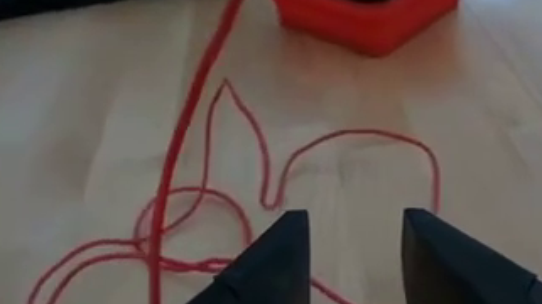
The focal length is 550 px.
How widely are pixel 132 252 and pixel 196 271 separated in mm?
34

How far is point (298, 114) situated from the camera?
31.0 cm

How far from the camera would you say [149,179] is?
285mm

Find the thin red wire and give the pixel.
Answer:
(206,154)

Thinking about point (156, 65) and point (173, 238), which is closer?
point (173, 238)

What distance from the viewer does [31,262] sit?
25.3 cm

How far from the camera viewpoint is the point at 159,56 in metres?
0.39

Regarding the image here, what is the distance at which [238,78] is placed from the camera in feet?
1.15

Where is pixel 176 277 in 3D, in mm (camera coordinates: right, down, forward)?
(-39, 52, 233)

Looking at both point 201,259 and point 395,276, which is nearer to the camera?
point 395,276

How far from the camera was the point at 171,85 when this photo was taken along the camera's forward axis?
1.166ft

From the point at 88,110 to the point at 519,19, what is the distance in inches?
11.22

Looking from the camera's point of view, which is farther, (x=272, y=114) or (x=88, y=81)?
(x=88, y=81)

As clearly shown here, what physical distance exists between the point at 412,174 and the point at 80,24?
322 mm

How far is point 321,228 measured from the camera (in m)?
0.24

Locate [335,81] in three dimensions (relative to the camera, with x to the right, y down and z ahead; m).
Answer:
(0.039, -0.042, 0.329)

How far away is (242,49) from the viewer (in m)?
0.38

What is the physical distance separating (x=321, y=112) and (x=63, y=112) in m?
0.17
